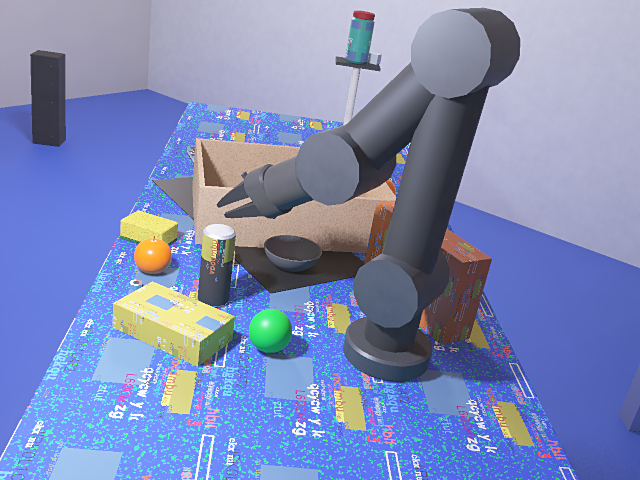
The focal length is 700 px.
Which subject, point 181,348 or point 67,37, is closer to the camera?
point 181,348

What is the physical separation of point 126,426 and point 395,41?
3.90 m

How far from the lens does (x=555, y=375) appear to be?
2.79 meters

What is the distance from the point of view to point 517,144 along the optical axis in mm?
4136

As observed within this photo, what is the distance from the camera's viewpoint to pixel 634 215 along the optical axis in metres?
3.86

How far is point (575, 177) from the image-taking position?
13.100 ft

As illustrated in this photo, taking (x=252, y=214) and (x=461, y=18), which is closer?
(x=461, y=18)

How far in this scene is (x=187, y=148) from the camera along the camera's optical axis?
72.47 inches

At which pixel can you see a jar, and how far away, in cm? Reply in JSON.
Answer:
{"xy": [360, 37], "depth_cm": 179.4}

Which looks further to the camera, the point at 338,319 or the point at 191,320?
the point at 338,319

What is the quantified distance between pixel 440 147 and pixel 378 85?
12.331 ft

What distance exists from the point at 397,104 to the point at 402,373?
0.40 metres

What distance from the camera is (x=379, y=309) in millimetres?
1024

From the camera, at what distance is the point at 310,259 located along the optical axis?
4.444 ft

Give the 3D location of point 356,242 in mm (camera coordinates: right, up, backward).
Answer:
(75, -5, -1433)

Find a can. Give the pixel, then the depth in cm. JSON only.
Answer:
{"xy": [216, 265], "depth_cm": 113.1}

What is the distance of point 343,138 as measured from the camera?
959mm

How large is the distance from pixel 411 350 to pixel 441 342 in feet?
0.36

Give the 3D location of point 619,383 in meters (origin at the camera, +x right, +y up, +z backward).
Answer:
(1.209, -0.579, -2.807)
